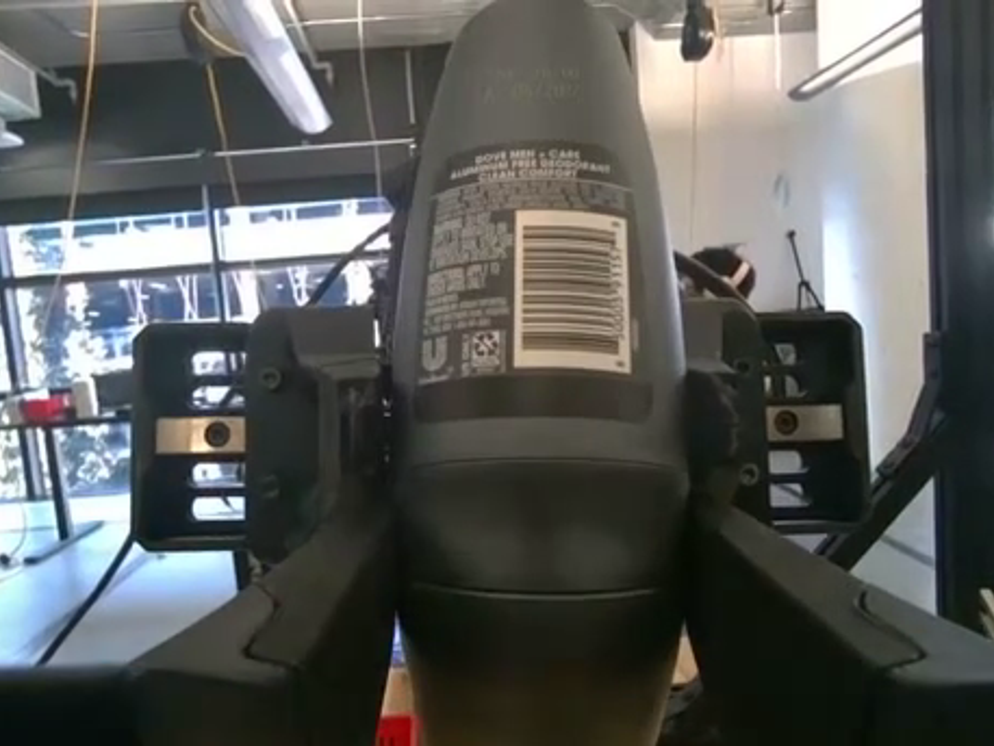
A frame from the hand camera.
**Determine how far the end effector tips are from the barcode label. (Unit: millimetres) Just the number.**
43

